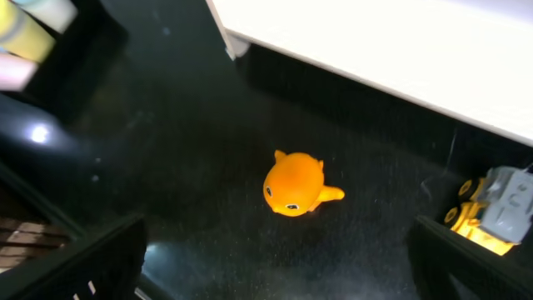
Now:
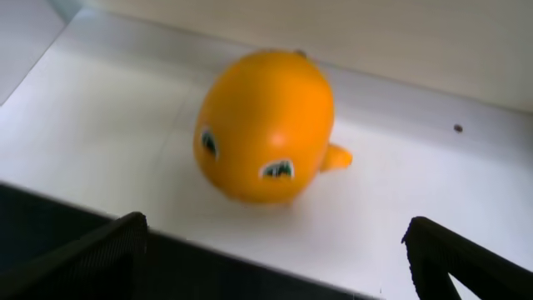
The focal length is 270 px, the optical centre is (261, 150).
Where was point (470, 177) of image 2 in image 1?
out of view
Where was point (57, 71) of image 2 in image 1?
out of view
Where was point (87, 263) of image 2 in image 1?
on the gripper
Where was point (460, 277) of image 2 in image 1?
on the gripper
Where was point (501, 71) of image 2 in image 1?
out of view
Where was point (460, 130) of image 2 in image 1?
out of view
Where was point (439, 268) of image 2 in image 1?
on the gripper
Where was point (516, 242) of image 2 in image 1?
out of view
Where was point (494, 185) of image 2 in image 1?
out of view
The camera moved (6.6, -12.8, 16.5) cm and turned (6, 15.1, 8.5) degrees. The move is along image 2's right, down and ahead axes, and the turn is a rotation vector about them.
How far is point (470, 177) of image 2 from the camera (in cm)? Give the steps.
Match in image 1: out of view, so can't triangulate
Depth ≈ 23.0 cm
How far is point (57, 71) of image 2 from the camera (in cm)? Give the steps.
Match in image 1: out of view, so can't triangulate
Depth ≈ 26.5 cm
